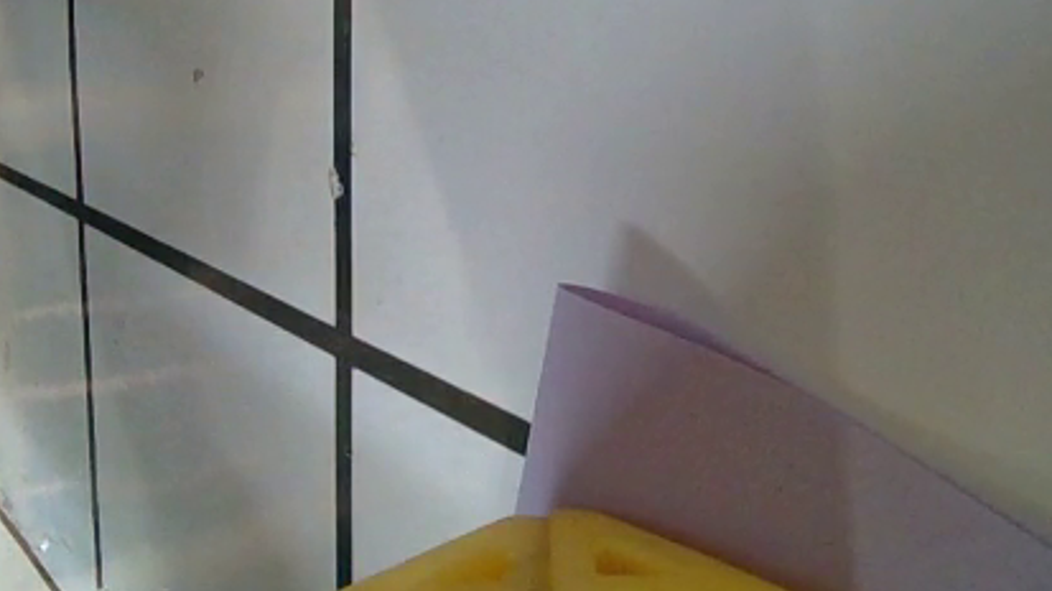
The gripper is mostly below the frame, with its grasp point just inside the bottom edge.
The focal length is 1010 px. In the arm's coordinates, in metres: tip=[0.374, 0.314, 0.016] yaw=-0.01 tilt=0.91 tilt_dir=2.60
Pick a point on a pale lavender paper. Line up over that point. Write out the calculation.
Pale lavender paper: pixel (666, 431)
Going straight down, the gripper lands at: (591, 553)
Gap right in the picture ≈ 0.012 m
Gap up in the picture ≈ 0.015 m
Picture right, in the arm's axes = (cos(yaw), sin(yaw)) = (cos(-0.01), sin(-0.01)) = (1.000, -0.010)
Picture up, in the arm's axes = (-sin(yaw), cos(yaw)) = (0.010, 1.000)
Move = gap right * picture right + gap up * picture up = 0.012 * (1.000, -0.010) + 0.015 * (0.010, 1.000) = (0.012, 0.015) m
Target = tip + move = (0.374, 0.314) + (0.012, 0.015) = (0.386, 0.329) m
Length of the move = sqrt(0.012^2 + 0.015^2) = 0.019 m
Lined up already (within 0.02 m)? 0.019 < 0.02, so yes
